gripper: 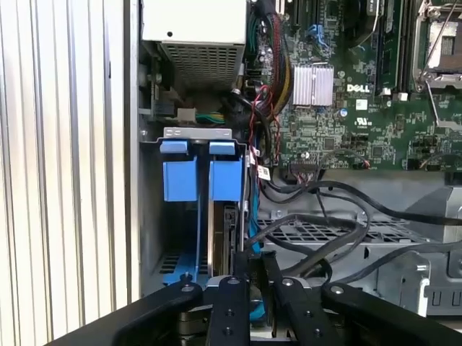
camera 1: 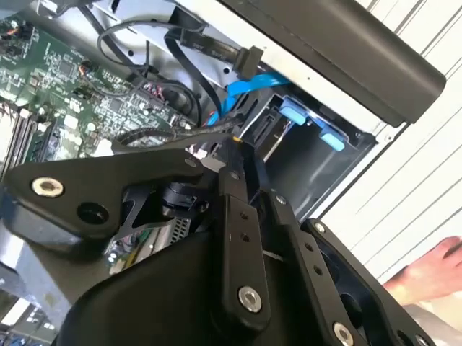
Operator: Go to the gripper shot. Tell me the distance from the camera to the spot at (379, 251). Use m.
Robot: Around 0.25 metres.
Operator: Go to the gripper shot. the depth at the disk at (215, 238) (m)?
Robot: 0.20 metres.
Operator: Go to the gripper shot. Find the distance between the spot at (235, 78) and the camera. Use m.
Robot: Somewhere near 0.25 metres.
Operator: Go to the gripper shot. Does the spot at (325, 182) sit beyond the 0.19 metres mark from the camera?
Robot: yes
